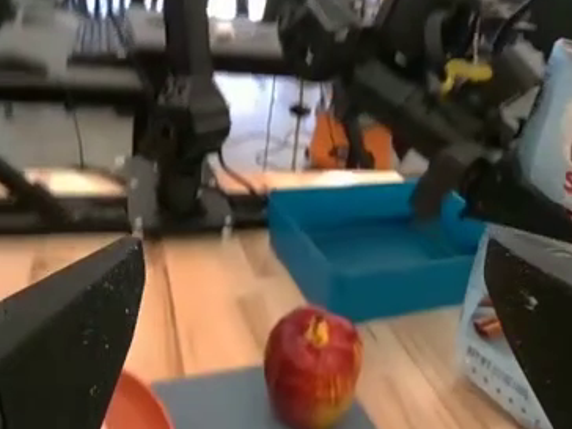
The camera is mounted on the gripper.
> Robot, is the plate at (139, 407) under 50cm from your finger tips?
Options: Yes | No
Yes
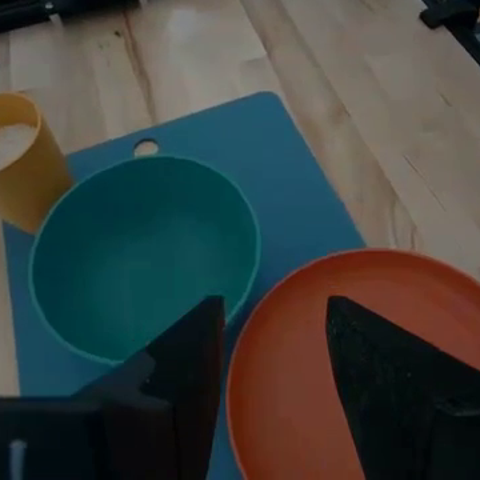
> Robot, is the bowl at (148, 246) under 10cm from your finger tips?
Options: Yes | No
No
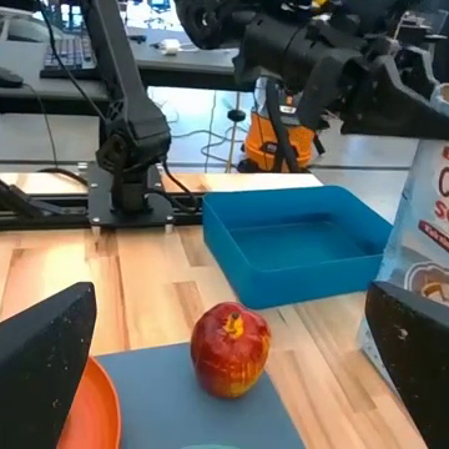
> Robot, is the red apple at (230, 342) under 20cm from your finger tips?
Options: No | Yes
No
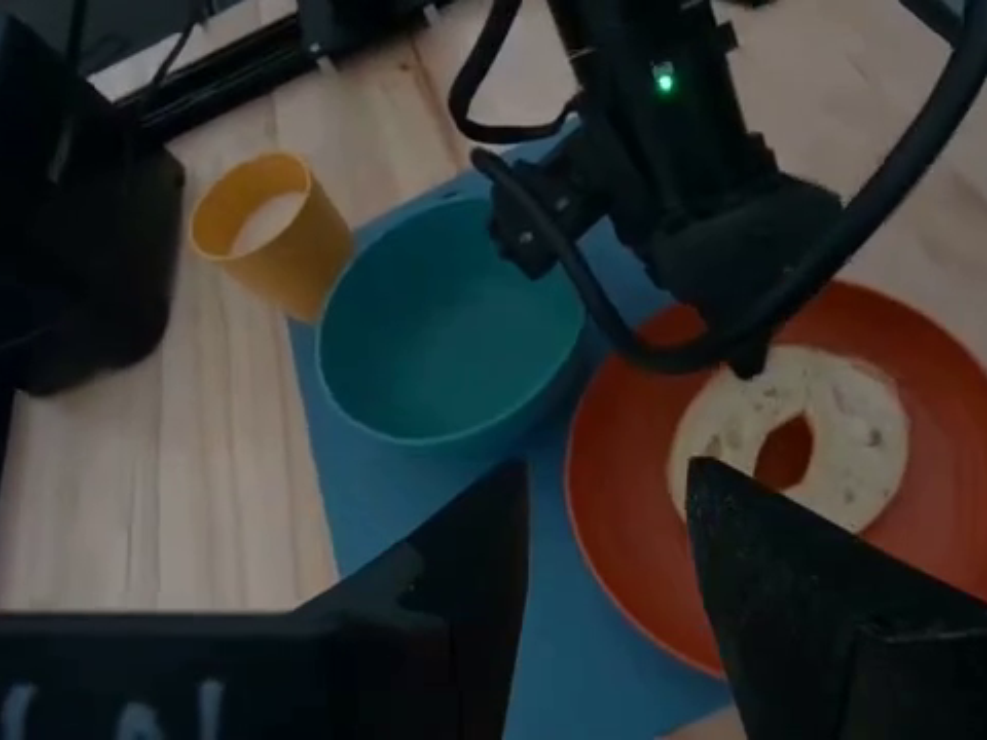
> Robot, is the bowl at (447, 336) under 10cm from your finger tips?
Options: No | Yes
No
